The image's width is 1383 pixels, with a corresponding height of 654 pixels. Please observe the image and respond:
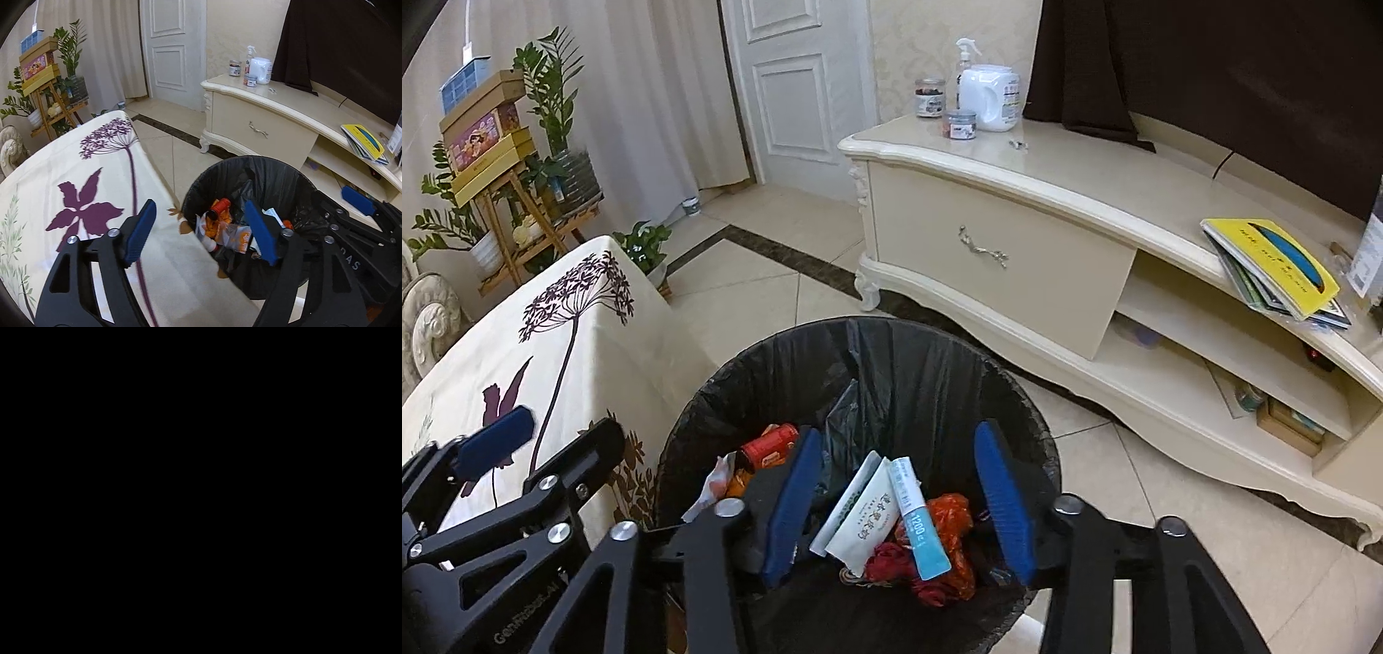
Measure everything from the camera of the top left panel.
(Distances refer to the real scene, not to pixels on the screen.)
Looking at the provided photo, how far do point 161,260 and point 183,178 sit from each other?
2.856 feet

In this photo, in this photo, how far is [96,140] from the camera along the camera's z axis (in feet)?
0.778

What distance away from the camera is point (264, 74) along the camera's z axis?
2.383ft

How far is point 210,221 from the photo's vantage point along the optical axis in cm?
28.3

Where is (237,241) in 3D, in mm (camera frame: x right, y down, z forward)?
(59, 130, 225)

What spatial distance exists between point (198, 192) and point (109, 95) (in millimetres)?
1876

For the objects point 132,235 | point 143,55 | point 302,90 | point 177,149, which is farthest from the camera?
point 143,55

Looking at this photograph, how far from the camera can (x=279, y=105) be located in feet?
1.918

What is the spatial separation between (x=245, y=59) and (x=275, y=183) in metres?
1.139

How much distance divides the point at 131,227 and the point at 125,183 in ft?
0.363

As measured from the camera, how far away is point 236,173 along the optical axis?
315mm

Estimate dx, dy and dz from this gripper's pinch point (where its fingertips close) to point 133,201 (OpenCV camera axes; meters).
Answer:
(-0.074, 0.008, 0.025)

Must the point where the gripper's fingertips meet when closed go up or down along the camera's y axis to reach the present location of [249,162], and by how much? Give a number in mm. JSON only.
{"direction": "up", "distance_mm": 35}

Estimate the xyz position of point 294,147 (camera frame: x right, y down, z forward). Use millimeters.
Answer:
(449, -73, 660)

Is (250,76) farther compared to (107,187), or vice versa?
(250,76)

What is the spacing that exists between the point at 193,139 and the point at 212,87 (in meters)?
0.566

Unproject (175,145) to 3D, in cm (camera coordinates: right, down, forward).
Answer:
(-20.2, -13.0, 120.4)

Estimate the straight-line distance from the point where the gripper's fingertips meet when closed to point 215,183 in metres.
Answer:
0.175

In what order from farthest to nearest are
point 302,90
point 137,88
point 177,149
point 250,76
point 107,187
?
1. point 137,88
2. point 177,149
3. point 302,90
4. point 250,76
5. point 107,187

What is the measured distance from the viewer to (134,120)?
4.916 ft

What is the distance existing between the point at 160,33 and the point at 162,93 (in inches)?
30.80

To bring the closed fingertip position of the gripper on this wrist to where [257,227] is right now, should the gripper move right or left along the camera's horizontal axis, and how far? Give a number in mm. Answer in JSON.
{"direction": "right", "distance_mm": 37}

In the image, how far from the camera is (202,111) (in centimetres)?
158.6

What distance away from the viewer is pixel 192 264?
0.113 meters

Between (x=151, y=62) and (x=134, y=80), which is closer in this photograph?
(x=151, y=62)

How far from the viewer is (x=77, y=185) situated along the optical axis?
6.58 inches

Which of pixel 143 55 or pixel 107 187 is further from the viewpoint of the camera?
pixel 143 55
